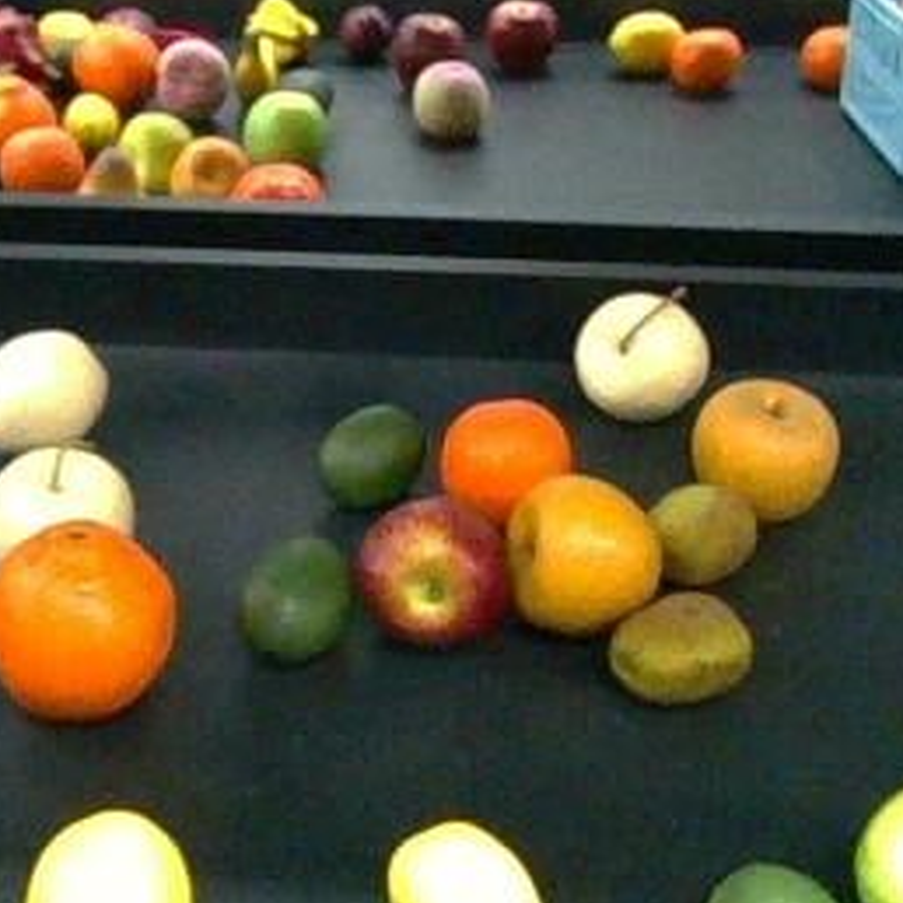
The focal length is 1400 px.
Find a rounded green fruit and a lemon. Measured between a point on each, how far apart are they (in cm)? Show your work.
Rounded green fruit: pixel (295, 600), depth: about 73.7 cm
Lemon: pixel (110, 883), depth: about 55.8 cm
Gap across the image: about 11.9 cm
Depth gap = 73.7 - 55.8 = 17.9 cm
Distance = sqrt(gap across the image^2 + depth gap^2) = sqrt(11.9^2 + 17.9^2) = 21.5 cm
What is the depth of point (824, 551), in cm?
82.3
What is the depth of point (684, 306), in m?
1.01
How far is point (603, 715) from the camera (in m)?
0.71
